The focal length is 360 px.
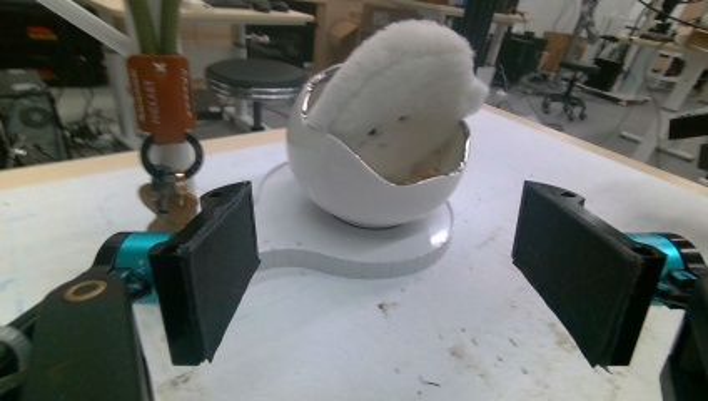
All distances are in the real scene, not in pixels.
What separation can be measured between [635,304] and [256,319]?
0.187 m

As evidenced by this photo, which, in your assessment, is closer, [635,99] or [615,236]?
[615,236]

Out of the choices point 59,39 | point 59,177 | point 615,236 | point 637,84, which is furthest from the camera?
point 637,84

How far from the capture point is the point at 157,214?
0.657 ft

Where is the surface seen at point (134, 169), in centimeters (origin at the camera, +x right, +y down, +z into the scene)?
(-19.9, -2.8, 32.7)

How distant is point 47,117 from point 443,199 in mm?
1543

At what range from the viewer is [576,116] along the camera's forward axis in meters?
3.414

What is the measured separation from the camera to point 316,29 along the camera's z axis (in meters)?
2.486

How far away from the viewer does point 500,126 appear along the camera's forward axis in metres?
0.601

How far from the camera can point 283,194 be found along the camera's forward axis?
0.993ft

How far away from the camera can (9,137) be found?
121.8 centimetres

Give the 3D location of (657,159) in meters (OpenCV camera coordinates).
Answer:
(2.260, -0.307, 2.683)

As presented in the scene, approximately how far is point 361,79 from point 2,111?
1.537m

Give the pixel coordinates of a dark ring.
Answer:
[171,156]

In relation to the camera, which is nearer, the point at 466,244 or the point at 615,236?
the point at 615,236

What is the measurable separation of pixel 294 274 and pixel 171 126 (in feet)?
0.399

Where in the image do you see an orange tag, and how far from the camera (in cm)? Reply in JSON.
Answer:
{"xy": [161, 96], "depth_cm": 16.6}

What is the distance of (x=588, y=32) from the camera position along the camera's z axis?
380.2cm

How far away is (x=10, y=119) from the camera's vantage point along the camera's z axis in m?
1.205
